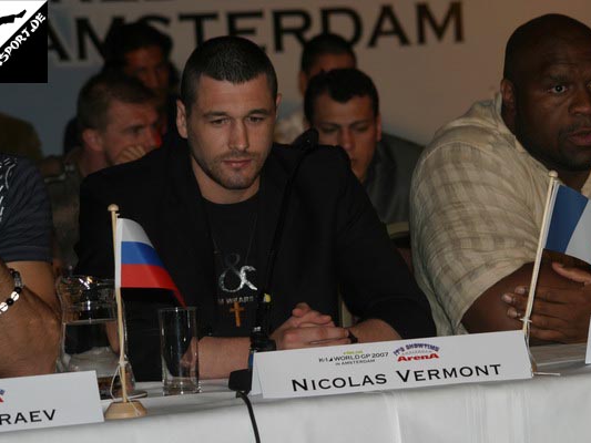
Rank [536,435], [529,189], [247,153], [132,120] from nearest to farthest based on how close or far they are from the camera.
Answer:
1. [536,435]
2. [247,153]
3. [529,189]
4. [132,120]

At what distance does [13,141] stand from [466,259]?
5254mm

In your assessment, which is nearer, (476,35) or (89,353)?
(89,353)

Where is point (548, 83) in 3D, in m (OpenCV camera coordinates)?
(0.75, -0.41, 6.22)

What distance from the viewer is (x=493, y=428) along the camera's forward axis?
352cm

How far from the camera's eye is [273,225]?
5412 millimetres

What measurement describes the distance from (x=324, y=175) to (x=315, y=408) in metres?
2.34

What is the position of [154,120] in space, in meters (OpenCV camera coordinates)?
(-0.66, -0.48, 9.87)

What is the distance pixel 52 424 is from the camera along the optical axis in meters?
3.23

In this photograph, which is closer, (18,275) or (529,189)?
(18,275)

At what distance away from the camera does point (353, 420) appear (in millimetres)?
3406

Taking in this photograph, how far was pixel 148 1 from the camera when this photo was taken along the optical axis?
35.4 ft

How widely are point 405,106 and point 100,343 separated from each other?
728cm

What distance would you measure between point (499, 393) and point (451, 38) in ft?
24.7

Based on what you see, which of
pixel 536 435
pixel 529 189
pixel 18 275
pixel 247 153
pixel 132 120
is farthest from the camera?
pixel 132 120

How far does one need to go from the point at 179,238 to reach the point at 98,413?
2.02m

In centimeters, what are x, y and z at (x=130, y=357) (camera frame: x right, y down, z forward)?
(-35, 29, 449)

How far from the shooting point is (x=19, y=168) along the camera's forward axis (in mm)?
4926

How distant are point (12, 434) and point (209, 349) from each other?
4.30 ft

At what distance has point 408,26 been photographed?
35.7 feet

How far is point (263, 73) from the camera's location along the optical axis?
5.28 meters

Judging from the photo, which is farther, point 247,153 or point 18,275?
point 247,153

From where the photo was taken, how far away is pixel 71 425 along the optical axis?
3236 millimetres
